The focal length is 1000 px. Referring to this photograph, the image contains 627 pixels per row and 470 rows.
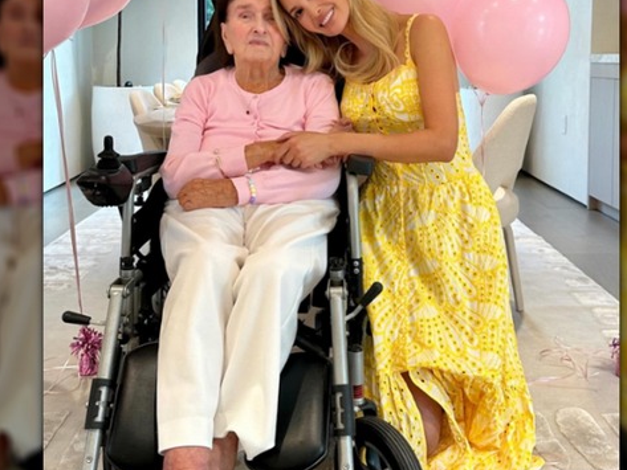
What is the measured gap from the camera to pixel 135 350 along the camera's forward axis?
67.0 inches

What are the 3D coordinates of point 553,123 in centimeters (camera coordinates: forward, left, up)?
(355, -86, 40)

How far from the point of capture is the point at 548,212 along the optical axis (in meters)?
3.58

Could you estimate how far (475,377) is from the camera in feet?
6.43

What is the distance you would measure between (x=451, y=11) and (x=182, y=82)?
2.84 ft

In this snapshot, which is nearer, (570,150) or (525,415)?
(525,415)

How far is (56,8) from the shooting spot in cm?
203

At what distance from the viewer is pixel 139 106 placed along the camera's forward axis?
285cm

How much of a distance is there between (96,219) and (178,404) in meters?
1.54

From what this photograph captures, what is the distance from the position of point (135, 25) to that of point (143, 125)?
11.0 inches

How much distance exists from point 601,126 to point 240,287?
7.71 ft

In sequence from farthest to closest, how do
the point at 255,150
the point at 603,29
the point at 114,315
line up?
the point at 603,29, the point at 255,150, the point at 114,315

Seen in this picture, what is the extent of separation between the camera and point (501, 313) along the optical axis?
1955mm

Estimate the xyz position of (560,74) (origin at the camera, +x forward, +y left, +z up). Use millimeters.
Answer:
(3365, -835, 543)

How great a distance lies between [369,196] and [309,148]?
224 millimetres

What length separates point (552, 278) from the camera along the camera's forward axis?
3.41 meters

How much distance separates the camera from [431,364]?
1926 mm

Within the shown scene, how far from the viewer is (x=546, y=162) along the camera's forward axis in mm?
3517

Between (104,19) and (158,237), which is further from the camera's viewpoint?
(104,19)

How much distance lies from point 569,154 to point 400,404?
6.39ft

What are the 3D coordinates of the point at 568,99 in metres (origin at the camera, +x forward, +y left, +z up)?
(3.55, -0.91, 0.48)

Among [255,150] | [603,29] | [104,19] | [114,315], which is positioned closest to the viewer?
[114,315]

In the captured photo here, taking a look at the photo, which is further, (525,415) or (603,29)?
(603,29)
